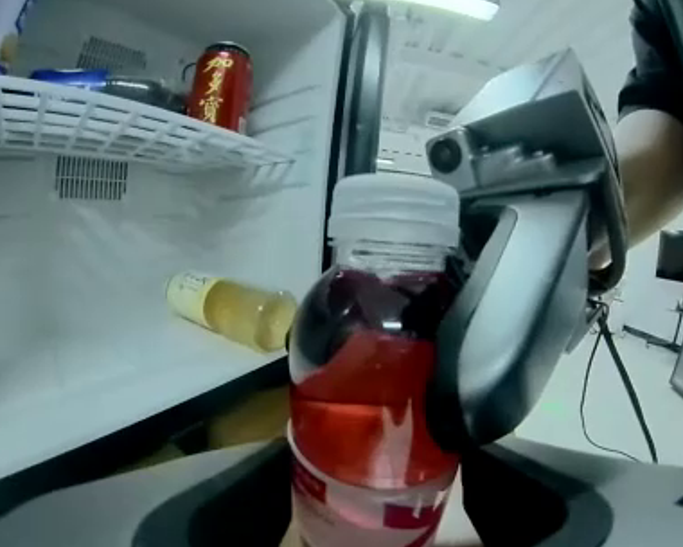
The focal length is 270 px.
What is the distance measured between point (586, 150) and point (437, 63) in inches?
137.23

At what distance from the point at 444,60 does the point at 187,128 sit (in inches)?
136.19

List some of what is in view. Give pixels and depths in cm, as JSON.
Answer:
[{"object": "bottle", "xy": [365, 441], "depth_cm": 6.0}]

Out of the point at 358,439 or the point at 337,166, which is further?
the point at 337,166

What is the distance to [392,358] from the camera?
0.202 ft

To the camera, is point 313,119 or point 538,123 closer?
point 538,123

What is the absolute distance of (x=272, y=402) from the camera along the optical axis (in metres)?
0.263

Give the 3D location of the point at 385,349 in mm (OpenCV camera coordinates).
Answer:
(10, 18, 62)

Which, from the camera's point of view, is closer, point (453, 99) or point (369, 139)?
point (369, 139)

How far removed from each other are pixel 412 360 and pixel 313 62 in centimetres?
40.4

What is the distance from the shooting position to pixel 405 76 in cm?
284.1

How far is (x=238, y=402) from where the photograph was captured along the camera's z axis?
24.8cm

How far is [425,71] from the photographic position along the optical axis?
8.716ft

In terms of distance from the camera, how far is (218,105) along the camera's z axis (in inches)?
10.49

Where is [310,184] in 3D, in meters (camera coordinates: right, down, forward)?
(-0.041, -0.113, 0.341)

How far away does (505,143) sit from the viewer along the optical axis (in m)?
0.122

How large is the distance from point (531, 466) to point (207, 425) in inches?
10.08

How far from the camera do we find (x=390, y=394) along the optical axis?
6.0cm
